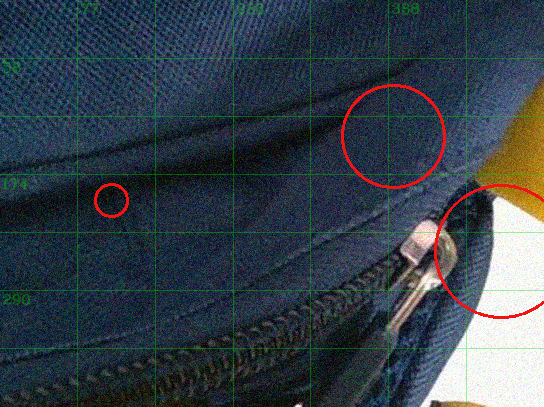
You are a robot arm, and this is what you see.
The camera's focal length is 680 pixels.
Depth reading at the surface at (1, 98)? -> About 0.087 m
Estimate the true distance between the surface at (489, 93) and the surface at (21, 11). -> About 0.066 m
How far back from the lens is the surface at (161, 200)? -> About 0.104 m
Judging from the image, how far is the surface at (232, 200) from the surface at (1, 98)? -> About 0.037 m
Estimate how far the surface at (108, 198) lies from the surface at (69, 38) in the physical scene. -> About 0.024 m
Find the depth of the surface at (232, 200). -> About 0.107 m
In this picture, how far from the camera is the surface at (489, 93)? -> About 0.101 m
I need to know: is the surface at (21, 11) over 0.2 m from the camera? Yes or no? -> No
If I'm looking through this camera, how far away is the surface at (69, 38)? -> About 0.088 m
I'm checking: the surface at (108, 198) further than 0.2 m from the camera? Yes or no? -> No
